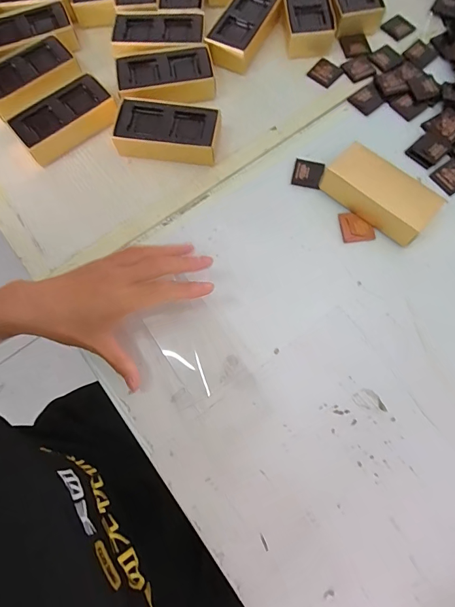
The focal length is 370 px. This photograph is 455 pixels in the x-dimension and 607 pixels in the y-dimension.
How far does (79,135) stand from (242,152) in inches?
7.51

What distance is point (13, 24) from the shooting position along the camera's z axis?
482 millimetres

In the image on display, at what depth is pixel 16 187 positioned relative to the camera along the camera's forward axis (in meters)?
0.430

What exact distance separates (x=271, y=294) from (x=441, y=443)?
205 mm

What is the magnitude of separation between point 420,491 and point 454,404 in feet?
0.281

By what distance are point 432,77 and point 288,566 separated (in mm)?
561

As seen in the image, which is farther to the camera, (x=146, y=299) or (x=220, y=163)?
(x=220, y=163)

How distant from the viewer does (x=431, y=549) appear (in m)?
0.309

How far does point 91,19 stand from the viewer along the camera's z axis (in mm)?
505

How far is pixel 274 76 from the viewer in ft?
1.561

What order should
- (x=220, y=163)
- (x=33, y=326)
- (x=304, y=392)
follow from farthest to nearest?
(x=220, y=163) → (x=304, y=392) → (x=33, y=326)

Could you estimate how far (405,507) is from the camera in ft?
1.049

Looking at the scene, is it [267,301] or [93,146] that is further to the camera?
[93,146]

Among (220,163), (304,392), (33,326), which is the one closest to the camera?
(33,326)

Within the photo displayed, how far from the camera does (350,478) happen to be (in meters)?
0.327

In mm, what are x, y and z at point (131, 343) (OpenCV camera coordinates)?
(-90, 37, 351)

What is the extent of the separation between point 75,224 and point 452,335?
0.410 metres

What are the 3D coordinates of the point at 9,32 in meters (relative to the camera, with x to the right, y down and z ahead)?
(-0.283, -0.352, 0.484)

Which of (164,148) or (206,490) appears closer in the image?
(206,490)

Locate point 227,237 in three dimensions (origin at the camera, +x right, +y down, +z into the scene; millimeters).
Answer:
(0, -72, 404)

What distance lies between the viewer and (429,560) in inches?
12.04

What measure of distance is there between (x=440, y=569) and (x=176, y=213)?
0.407 meters

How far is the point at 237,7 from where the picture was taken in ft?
1.570
